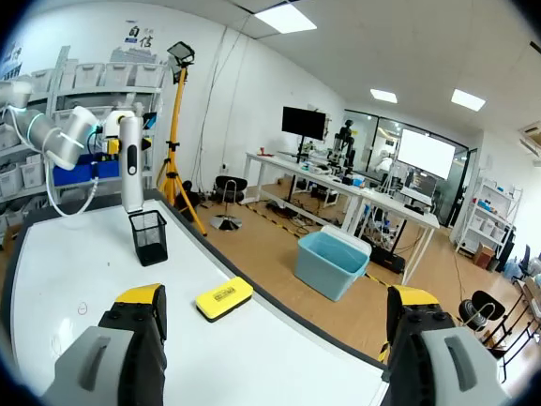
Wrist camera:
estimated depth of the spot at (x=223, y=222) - 2.2 metres
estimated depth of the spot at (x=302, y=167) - 2.2 metres
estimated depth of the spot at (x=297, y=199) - 3.5 metres
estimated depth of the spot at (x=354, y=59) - 2.4 metres
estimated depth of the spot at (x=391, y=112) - 4.4 metres
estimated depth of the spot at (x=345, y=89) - 4.1 metres
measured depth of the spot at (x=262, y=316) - 0.3 metres
